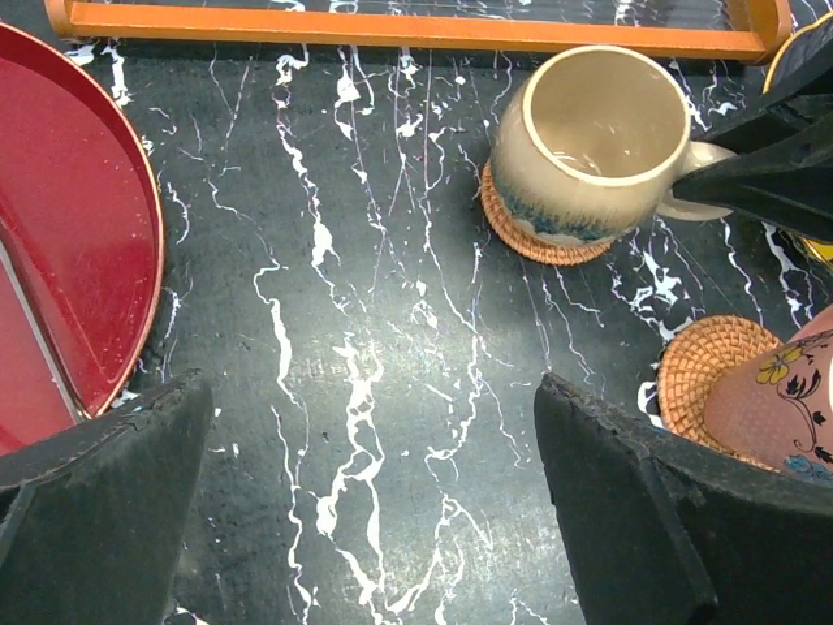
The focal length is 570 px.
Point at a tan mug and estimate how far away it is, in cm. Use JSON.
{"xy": [595, 150], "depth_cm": 34.1}
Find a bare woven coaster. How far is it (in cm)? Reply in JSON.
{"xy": [721, 341], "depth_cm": 37.0}
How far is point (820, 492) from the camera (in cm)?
7.1
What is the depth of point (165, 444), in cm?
11.9
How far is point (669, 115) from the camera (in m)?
0.297
